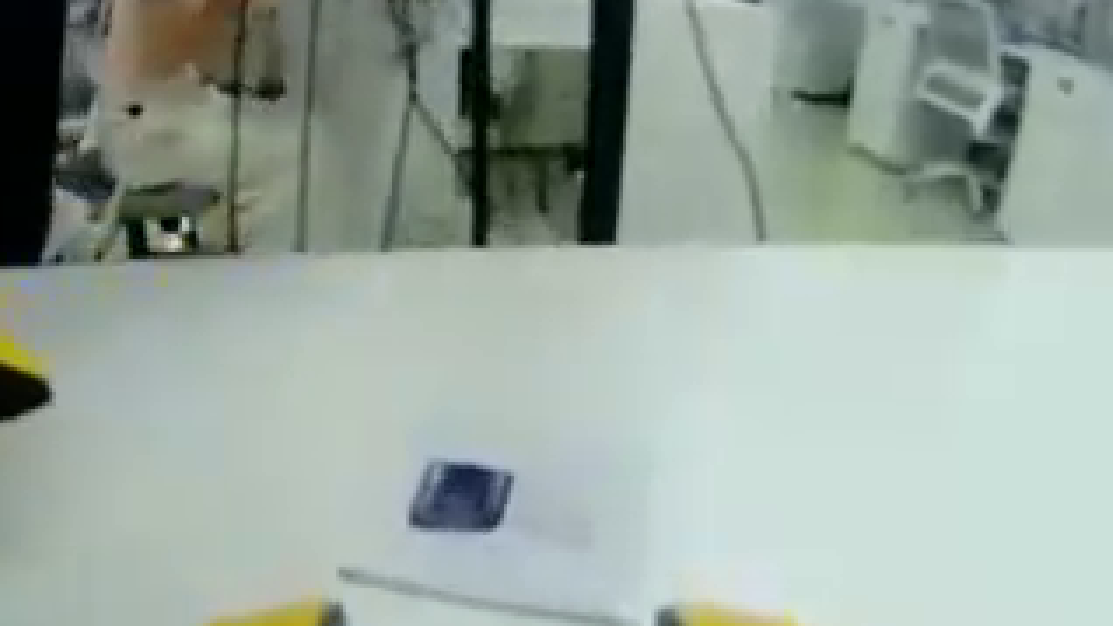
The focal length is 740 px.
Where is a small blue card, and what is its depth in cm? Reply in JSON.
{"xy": [467, 498], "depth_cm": 17.6}
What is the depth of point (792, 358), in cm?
23.6
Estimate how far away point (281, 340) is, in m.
0.238
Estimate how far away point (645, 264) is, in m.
0.301
